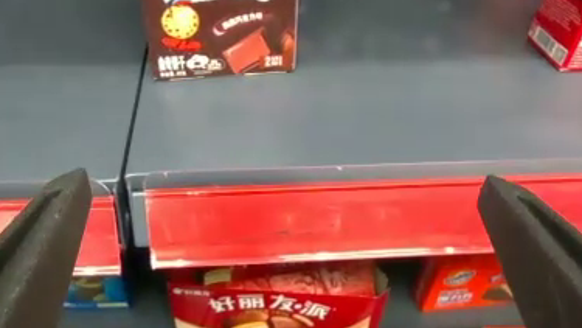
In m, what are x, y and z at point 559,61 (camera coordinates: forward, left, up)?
(0.358, -0.178, 0.067)

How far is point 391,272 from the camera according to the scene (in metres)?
0.70

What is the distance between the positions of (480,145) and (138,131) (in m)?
0.19

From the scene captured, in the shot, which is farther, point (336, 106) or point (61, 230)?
point (336, 106)

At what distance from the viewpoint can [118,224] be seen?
261mm

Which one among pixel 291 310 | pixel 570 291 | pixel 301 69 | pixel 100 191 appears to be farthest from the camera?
pixel 291 310

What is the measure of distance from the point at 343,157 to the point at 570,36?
0.18 m

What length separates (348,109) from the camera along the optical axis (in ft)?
1.04

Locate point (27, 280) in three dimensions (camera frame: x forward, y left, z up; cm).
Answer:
(8.4, 4.6, -2.0)

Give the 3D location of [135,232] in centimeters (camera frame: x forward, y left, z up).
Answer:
(26.3, 8.2, -3.6)

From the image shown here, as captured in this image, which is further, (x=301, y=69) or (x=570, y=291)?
(x=301, y=69)

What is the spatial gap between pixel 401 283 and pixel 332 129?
1.467ft

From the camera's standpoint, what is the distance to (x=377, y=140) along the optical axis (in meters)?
0.29

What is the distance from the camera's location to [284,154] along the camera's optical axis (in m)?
0.28

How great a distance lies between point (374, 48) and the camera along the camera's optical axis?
38.0cm

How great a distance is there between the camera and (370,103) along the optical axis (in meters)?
0.32

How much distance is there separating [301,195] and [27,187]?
0.466ft

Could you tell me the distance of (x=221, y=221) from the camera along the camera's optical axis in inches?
10.48

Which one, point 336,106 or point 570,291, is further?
point 336,106

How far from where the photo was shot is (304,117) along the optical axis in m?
0.31

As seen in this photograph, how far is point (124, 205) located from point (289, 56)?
152mm

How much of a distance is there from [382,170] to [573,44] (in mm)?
170

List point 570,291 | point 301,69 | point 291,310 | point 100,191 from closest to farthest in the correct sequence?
point 570,291, point 100,191, point 301,69, point 291,310
